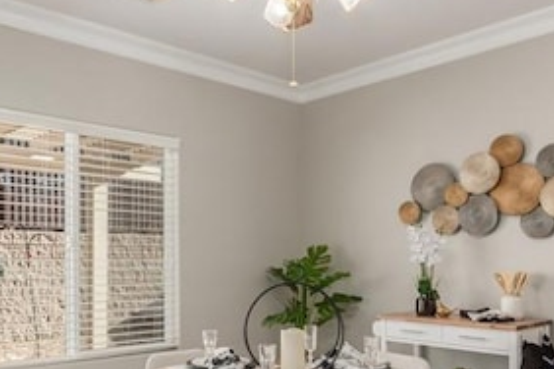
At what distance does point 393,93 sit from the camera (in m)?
4.47

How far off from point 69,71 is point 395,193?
92.5 inches

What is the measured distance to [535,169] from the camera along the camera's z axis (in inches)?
145

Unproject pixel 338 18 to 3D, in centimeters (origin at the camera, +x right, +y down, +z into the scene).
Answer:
(35, -95, 371)

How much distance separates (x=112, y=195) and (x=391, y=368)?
2.11 metres

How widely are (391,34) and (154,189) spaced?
182cm

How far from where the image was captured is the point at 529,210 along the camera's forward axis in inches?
144

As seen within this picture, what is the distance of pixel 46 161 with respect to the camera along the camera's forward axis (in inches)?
136

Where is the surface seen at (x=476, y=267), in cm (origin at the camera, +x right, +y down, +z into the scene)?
(126, 55, 387)

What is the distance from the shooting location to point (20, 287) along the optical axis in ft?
10.7

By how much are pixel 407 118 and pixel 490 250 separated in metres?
1.11

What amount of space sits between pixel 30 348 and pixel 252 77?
2.56 m

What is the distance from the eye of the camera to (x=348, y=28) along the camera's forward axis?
3.85 m

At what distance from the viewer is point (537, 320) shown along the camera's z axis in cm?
348

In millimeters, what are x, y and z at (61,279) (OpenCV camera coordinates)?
(-1309, 581, 3466)

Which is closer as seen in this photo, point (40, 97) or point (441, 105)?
point (40, 97)

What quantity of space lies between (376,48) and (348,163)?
909mm

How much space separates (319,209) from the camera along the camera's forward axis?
15.9 feet

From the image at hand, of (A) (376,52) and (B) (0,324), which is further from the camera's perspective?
(A) (376,52)

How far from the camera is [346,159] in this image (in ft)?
15.4

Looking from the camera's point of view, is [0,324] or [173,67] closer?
[0,324]
